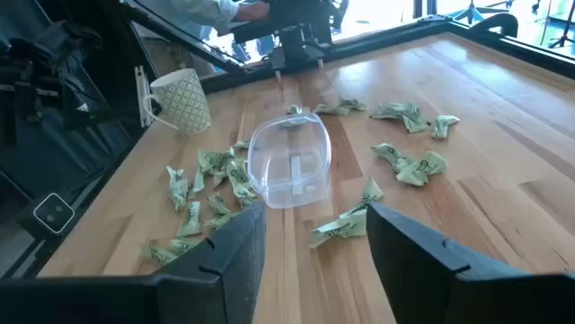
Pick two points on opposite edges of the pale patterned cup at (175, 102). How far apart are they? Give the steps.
Real size ≈ 11.6 cm
Edges: (166, 75), (185, 132)
Size in the image = √((185 − 166)² + (132 − 75)²) = 60 px
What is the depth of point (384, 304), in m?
0.221
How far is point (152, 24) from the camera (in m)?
0.644
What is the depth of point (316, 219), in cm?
30.7
